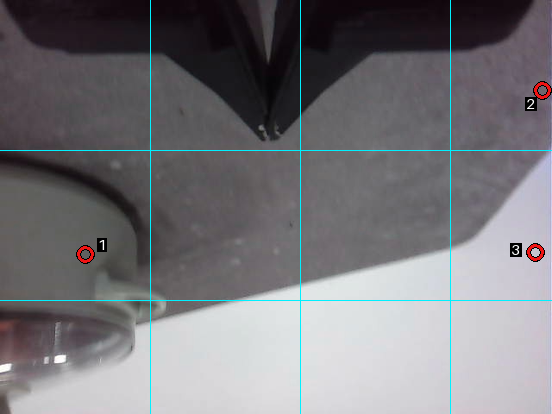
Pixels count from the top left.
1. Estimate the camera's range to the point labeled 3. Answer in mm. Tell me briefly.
Depth: 736mm.
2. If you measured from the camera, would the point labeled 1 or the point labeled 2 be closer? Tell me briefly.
That's the point labeled 1.
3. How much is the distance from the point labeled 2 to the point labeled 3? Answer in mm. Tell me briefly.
That's roughly 456mm.
